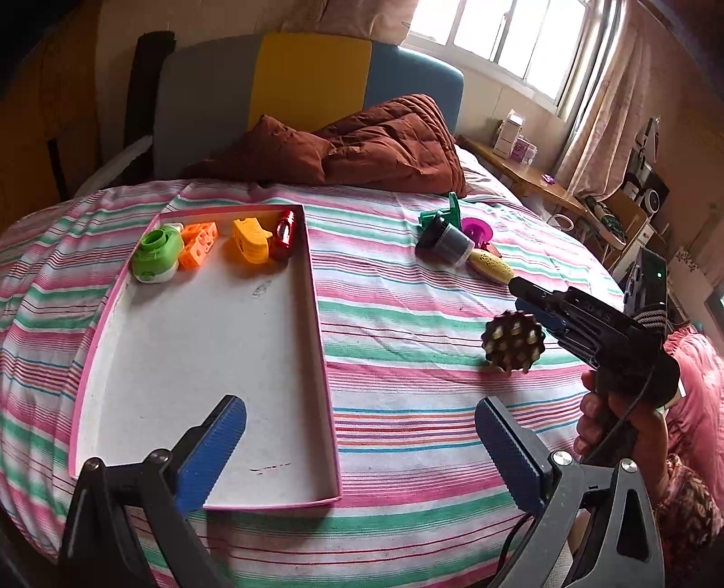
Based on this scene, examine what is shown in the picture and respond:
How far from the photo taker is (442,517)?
149 millimetres

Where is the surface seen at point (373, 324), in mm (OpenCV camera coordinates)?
(13, 7, 254)

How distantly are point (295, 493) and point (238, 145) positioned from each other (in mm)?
442

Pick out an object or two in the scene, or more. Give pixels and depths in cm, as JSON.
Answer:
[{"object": "wooden shelf", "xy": [520, 172], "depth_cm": 87.1}, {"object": "pink-edged shallow box", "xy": [316, 343], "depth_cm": 19.9}, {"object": "massager", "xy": [513, 341], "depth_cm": 22.6}, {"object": "orange block", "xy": [198, 244], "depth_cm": 24.2}, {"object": "brown quilt", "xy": [362, 144], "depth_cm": 42.1}]

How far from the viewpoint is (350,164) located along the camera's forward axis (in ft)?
1.316

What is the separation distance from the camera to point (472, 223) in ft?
1.230

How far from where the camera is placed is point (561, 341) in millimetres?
234

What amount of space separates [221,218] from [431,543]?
370mm

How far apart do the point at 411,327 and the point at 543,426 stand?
0.561 feet

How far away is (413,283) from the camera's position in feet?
1.007

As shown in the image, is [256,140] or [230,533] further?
[256,140]

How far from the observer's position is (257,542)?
12.0cm

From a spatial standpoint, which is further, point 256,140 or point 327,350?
point 256,140

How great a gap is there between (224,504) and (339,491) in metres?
0.078

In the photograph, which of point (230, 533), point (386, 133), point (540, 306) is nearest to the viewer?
point (230, 533)

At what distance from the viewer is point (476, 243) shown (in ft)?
1.213

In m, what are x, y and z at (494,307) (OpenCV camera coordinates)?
(0.168, -0.011, 0.318)

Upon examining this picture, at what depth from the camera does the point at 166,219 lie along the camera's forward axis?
0.264m
